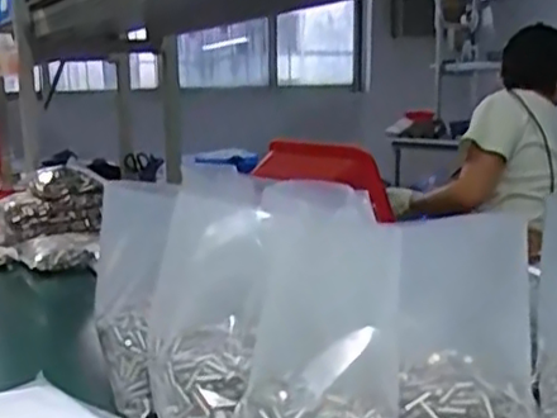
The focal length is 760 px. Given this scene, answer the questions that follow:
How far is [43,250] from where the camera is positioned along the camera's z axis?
54.90 inches

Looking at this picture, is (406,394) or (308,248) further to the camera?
(308,248)

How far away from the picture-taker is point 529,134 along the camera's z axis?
64.16 inches

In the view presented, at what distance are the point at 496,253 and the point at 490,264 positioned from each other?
0.01 m

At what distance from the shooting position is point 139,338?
2.381ft

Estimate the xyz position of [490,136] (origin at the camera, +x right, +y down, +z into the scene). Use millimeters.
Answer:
(452, -154, 1657)

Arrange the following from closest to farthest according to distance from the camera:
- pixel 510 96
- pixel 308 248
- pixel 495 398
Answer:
1. pixel 495 398
2. pixel 308 248
3. pixel 510 96

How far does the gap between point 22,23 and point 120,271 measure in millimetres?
887

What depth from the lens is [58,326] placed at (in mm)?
1402

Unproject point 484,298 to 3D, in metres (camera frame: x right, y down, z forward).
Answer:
(0.153, 0.067, 0.570)

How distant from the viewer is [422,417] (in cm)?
54.8

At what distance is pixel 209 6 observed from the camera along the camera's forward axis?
1160mm

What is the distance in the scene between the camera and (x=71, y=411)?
662 mm

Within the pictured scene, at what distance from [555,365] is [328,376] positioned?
17.2cm

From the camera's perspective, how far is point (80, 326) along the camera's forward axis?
4.571ft

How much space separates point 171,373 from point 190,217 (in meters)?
0.14

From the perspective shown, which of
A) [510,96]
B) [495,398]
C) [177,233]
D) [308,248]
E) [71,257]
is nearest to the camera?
[495,398]

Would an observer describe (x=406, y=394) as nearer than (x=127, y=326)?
Yes

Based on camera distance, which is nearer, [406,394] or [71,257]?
[406,394]

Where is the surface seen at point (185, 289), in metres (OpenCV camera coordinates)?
(-0.086, 0.074, 0.690)

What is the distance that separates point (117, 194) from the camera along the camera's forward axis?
77.2 cm

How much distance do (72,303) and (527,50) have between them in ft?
3.83

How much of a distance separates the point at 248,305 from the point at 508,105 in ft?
3.84
